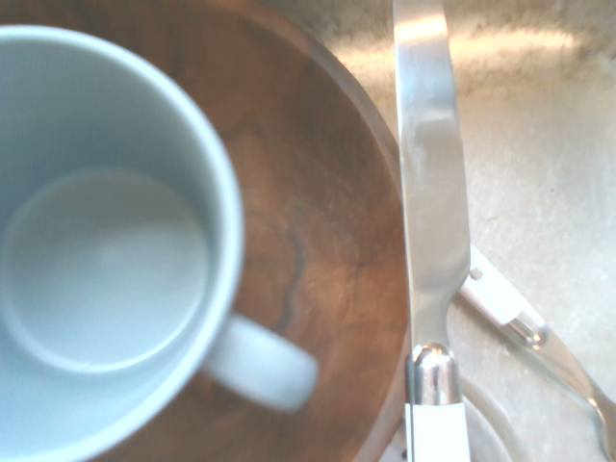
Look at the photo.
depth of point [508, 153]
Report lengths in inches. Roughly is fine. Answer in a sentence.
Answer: It's roughly 8 inches from the lens.
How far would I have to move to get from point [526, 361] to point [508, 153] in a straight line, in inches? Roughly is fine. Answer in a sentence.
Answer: They're about 3 inches apart.
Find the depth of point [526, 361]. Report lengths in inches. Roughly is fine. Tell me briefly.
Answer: Looks like 7 inches.
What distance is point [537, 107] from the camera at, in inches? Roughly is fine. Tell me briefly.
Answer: Depth: 8 inches.
